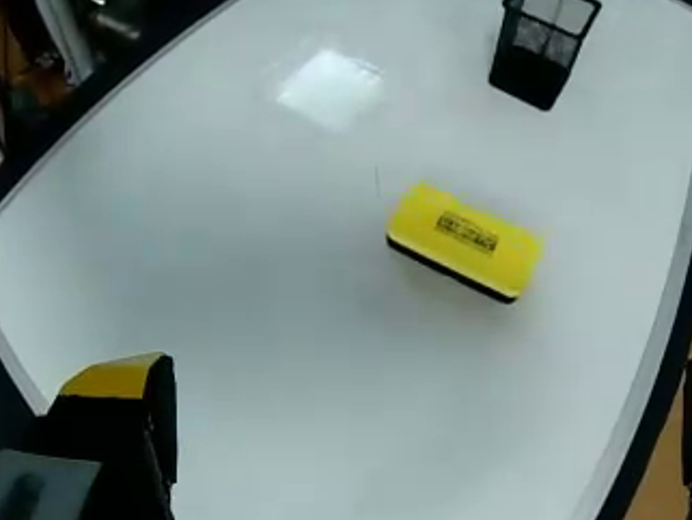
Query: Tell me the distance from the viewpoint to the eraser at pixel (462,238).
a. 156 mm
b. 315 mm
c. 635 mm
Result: b. 315 mm
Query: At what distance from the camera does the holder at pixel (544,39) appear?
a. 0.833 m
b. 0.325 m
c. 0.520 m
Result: b. 0.325 m
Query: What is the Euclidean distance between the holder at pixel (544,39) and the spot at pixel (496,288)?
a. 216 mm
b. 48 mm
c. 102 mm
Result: a. 216 mm
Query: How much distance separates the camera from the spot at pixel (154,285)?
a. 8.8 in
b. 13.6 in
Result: b. 13.6 in
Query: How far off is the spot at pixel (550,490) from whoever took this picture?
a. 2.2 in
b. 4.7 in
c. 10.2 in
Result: c. 10.2 in
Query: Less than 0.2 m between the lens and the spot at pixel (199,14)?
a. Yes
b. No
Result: b. No
